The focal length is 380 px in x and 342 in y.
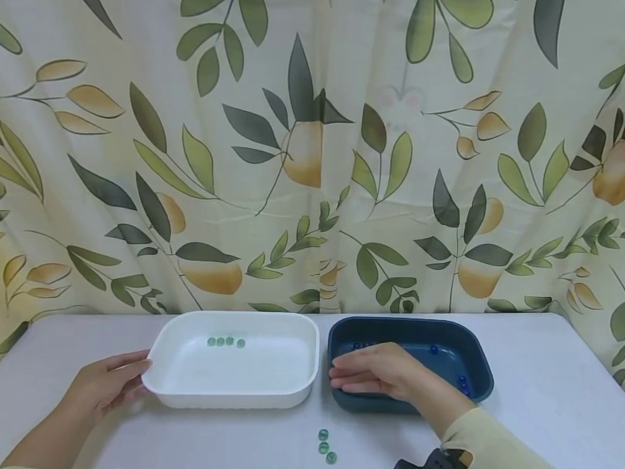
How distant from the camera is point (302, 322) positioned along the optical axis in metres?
0.664

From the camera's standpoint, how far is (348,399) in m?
0.555

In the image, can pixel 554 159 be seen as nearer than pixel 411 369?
No

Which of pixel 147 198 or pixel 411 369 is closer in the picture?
pixel 411 369

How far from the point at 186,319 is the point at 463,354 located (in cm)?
46.2

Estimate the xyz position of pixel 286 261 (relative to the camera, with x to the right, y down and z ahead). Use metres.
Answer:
(-0.044, 0.051, 0.657)

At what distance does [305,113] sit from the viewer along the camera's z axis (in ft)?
1.708

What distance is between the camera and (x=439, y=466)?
0.355m

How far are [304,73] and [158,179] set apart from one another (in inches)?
10.15

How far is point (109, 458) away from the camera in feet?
1.645

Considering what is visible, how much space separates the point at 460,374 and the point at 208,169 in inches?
20.40

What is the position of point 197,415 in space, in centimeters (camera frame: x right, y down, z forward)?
(-16.0, 28.4, 54.6)

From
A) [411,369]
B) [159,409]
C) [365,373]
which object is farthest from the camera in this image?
[159,409]

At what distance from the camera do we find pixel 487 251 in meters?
0.655

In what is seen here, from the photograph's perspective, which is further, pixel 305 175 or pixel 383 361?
pixel 305 175

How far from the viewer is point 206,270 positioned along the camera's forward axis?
0.654m

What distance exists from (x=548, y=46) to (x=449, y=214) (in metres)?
0.273

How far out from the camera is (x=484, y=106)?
0.477m

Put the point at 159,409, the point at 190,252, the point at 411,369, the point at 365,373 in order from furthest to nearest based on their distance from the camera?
the point at 190,252 > the point at 159,409 > the point at 365,373 > the point at 411,369

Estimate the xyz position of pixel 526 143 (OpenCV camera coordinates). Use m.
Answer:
(0.315, -0.150, 0.536)

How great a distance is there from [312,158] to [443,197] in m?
0.206

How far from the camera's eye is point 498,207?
598 millimetres

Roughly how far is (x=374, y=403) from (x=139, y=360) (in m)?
0.337
